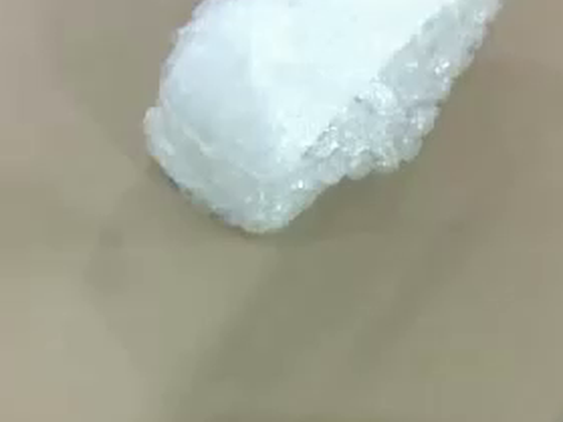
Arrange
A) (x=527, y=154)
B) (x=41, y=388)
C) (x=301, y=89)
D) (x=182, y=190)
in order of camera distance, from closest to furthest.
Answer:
(x=301, y=89), (x=41, y=388), (x=182, y=190), (x=527, y=154)

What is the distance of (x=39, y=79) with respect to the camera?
27.7cm

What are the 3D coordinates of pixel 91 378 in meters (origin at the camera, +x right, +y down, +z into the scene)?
(-0.068, 0.059, 0.252)

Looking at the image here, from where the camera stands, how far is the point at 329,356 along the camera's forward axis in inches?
10.45

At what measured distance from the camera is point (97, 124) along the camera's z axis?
27.6 centimetres

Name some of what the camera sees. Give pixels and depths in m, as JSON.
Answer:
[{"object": "lumpy wrapped clock", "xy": [340, 21], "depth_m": 0.209}]

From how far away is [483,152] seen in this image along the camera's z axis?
29.6 cm

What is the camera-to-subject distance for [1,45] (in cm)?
27.9

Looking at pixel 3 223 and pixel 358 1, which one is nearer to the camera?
pixel 358 1

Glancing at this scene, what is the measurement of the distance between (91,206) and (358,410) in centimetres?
12.4

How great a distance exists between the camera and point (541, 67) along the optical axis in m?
0.311

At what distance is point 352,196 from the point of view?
28.2cm

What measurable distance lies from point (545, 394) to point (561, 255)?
0.058 meters

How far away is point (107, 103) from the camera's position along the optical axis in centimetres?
27.8

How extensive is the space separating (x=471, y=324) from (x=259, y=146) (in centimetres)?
12.5

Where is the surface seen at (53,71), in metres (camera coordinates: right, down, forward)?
(-0.090, -0.056, 0.279)

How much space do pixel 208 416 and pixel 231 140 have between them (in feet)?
0.344

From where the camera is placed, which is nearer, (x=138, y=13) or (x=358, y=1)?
(x=358, y=1)
